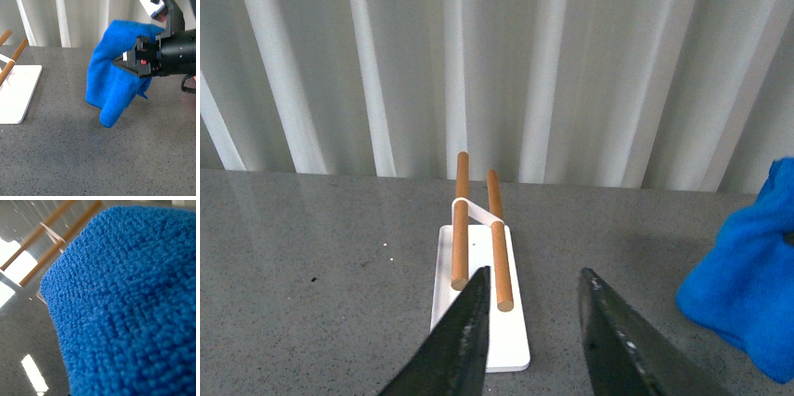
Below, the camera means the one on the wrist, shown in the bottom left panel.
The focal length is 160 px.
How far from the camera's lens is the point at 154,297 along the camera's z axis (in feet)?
0.196

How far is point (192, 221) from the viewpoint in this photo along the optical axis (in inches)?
2.79

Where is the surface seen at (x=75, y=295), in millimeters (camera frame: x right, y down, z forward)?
(-11, -1, 78)

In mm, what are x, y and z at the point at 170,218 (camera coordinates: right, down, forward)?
(33, -36, 74)

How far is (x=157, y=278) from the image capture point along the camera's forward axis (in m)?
0.061

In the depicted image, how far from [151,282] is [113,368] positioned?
34 millimetres

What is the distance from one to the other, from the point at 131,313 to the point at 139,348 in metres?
0.013

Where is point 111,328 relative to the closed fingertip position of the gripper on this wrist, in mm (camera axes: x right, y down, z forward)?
(-3, -13, -40)

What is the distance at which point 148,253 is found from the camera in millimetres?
67

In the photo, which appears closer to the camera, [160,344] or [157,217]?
[160,344]

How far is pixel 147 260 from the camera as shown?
0.216ft

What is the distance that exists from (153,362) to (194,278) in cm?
3.2

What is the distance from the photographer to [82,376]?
2.30 inches

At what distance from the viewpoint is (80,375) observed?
6.0cm

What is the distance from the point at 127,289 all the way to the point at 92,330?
0.070 ft

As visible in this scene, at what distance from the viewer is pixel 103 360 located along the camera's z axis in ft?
0.183

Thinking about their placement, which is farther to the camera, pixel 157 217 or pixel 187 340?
pixel 157 217

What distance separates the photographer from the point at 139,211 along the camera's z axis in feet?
0.269

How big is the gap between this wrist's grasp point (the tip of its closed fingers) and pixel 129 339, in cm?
4.6

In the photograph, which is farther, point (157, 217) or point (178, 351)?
point (157, 217)

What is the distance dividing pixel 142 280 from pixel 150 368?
3.2 cm

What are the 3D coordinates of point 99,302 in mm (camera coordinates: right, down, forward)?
(1, 2, 69)
